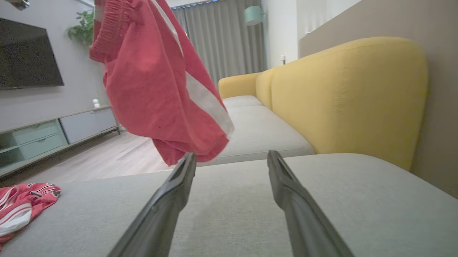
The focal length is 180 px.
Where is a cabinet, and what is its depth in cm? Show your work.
Position in the image: (86, 123)
Endpoints: (84, 112), (92, 135)
Span in pixels = sqrt((92 - 84)^2 + (135 - 112)^2) = 24 px
Real span ≈ 31.4 cm
Depth = focal length * real span / span in pixels = 180 * 31.4 / 24 = 235.5 cm
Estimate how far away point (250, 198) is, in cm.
32.8
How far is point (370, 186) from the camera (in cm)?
32.7
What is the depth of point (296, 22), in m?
1.59
